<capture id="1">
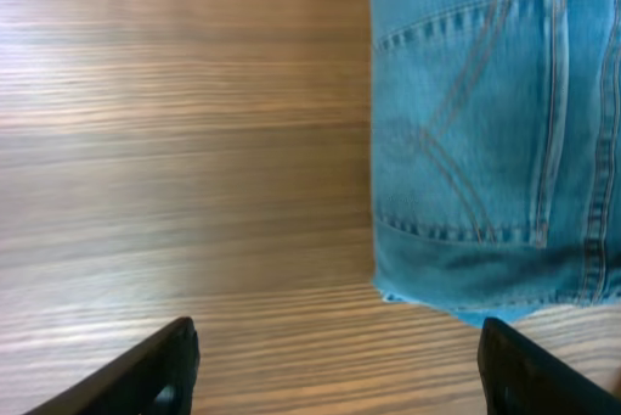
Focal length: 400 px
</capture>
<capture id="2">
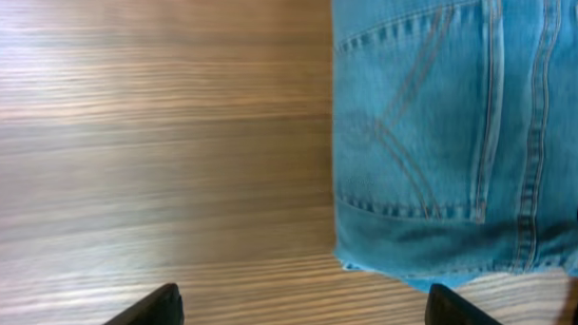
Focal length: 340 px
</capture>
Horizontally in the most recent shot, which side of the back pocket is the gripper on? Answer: Left.
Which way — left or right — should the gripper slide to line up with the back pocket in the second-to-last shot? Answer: Right.
